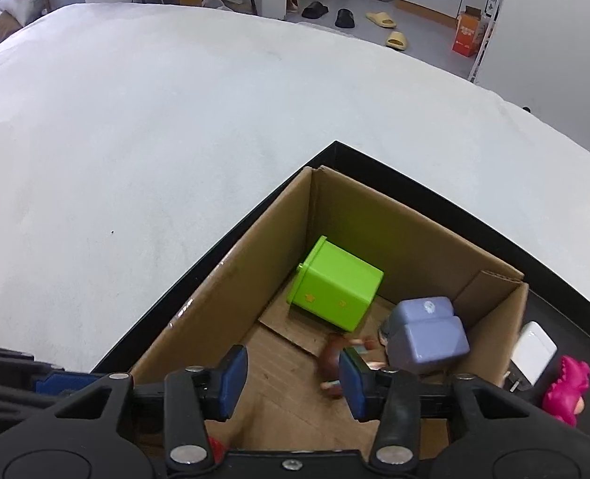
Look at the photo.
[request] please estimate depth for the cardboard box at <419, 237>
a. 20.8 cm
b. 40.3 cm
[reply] a
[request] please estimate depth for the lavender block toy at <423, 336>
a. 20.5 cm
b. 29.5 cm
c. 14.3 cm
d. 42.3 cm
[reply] a
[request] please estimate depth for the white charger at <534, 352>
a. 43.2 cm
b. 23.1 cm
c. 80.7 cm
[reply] b
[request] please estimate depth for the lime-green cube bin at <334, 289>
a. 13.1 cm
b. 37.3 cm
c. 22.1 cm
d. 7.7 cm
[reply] c
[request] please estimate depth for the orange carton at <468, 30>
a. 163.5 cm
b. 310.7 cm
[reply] a
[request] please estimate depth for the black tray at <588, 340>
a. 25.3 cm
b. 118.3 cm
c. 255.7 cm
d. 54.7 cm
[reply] a
